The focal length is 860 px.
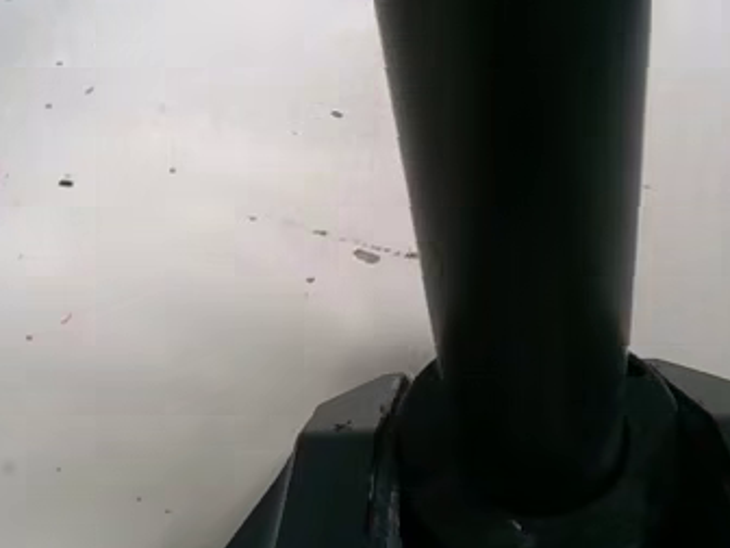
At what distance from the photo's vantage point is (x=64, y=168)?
161 mm

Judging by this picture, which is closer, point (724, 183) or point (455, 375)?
point (455, 375)

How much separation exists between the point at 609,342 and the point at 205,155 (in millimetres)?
109

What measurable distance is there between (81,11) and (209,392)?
121 millimetres

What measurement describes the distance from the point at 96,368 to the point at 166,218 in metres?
0.033

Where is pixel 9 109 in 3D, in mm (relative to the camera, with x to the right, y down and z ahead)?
(-70, -32, 177)

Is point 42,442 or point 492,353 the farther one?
point 42,442

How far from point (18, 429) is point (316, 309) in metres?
0.043

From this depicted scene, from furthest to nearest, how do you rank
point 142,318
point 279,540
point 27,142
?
point 27,142
point 142,318
point 279,540

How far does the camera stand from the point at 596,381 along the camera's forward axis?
6.7 cm

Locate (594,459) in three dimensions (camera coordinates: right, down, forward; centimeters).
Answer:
(2.0, 1.6, 7.2)

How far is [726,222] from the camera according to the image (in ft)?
0.455

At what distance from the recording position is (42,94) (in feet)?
0.590

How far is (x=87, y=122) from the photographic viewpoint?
0.560 ft

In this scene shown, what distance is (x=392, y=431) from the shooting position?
3.14 inches

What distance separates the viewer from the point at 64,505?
0.109 meters

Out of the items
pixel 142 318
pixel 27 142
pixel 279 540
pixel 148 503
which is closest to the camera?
pixel 279 540

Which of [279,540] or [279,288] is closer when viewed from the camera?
[279,540]

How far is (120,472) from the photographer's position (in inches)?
4.39

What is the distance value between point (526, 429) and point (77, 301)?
0.088 meters

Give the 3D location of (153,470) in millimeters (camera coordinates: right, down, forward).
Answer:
(-27, 25, 111)

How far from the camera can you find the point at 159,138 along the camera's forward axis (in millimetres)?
165

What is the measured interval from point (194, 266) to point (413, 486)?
72 mm
